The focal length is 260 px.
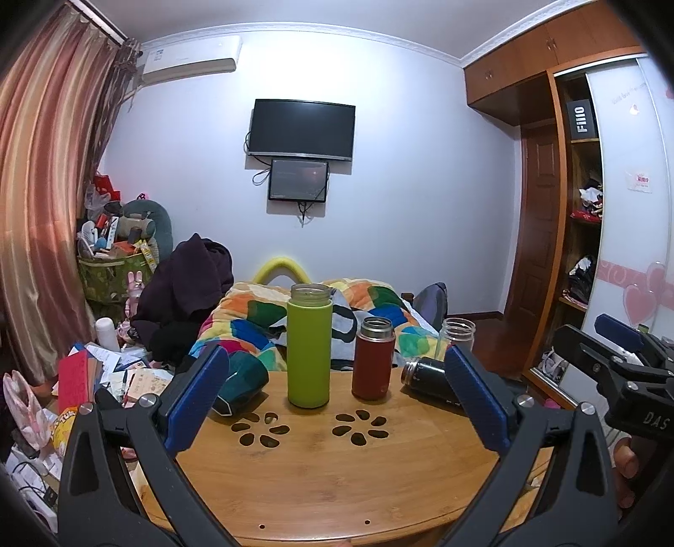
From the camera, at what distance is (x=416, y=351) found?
2.328ft

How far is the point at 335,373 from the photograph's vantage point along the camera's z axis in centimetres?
45.3

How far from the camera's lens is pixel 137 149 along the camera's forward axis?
4.697 ft

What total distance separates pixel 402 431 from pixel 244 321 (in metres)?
0.668

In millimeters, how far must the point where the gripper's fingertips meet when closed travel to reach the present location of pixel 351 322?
601

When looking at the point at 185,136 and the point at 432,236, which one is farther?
the point at 432,236

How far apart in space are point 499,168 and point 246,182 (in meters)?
2.266

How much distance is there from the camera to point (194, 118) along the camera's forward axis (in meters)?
1.488

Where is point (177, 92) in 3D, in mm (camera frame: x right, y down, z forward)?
(-1276, -1431, 1392)

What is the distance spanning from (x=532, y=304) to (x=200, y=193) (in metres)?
2.949

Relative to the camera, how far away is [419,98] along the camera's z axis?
172.9cm

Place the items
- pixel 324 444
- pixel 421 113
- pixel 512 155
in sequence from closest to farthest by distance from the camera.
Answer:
1. pixel 324 444
2. pixel 421 113
3. pixel 512 155

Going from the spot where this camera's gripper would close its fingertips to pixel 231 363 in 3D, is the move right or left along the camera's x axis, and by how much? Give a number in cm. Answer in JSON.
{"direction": "left", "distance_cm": 15.3}

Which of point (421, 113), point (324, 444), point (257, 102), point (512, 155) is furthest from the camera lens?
point (512, 155)

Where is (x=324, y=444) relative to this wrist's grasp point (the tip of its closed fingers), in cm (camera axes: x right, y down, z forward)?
(-1.7, 18.2, 14.3)

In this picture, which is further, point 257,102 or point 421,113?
point 421,113

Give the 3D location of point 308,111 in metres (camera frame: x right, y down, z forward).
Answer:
(-0.205, -1.140, 1.581)

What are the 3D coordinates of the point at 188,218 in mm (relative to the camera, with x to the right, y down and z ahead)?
(-1108, -397, 1666)

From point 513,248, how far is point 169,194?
3.109m

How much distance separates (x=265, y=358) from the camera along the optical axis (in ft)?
2.051

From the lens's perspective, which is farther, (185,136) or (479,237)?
(479,237)

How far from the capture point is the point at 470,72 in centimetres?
162.1

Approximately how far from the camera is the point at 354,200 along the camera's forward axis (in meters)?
1.856

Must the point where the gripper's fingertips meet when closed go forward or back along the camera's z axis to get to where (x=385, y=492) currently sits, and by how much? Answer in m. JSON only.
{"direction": "forward", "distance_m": 0.067}

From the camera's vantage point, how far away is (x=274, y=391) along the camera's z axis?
1.244 ft

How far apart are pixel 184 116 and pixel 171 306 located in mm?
1550

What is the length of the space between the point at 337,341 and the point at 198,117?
1909mm
